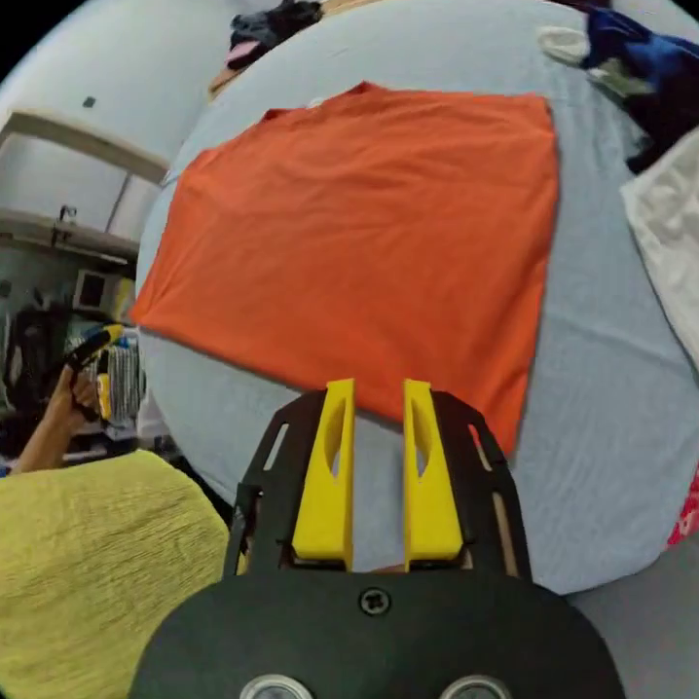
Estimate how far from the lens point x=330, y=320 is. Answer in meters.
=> I'd say 0.320 m.
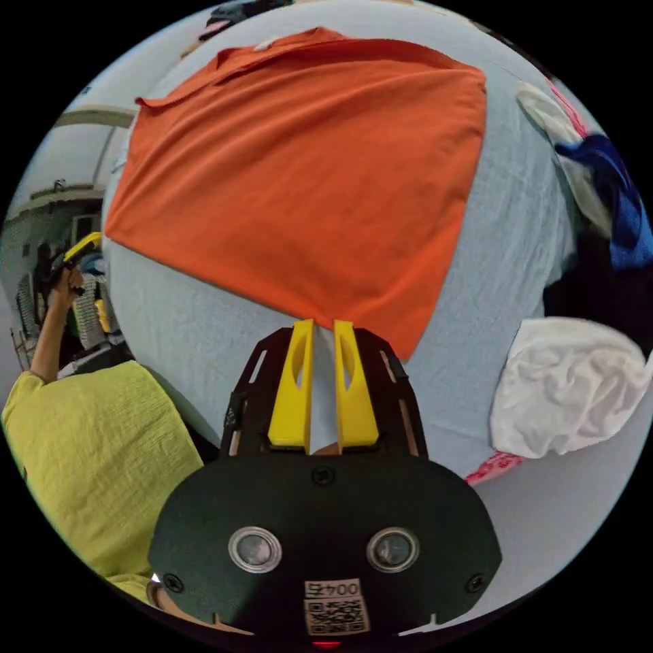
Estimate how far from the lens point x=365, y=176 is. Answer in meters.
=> I'd say 0.152 m.
